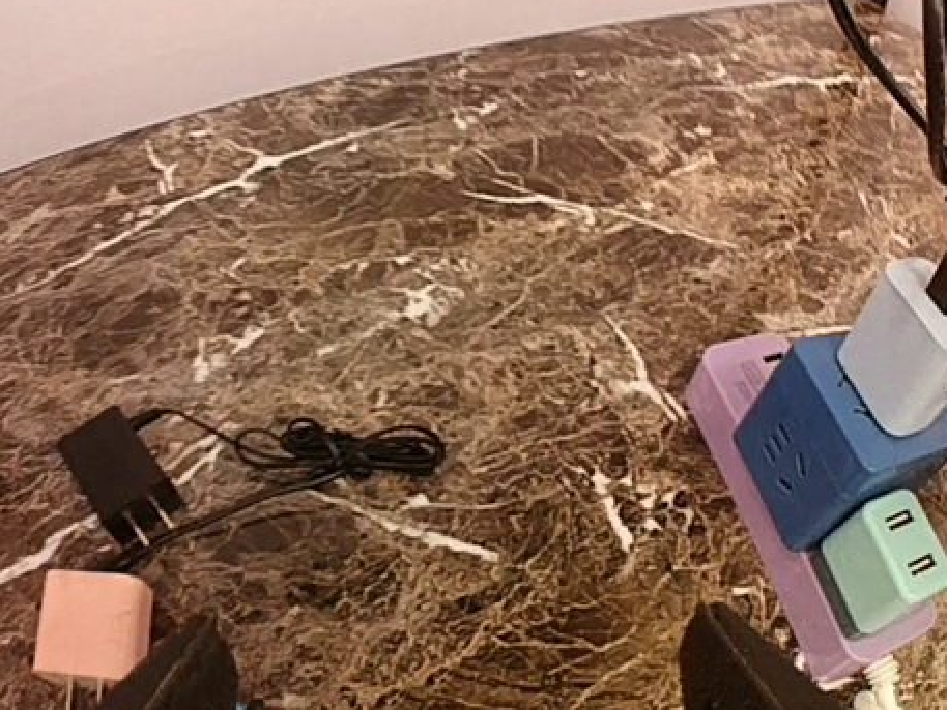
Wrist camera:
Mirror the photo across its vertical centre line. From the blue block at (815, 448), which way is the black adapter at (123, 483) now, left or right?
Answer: right
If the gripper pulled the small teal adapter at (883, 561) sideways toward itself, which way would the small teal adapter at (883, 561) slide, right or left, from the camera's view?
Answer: left
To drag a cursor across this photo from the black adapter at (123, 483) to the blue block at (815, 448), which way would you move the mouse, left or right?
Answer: right
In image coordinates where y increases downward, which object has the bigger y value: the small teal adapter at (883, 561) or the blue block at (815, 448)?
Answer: the small teal adapter
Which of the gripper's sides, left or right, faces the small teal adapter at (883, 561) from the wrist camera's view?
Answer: right
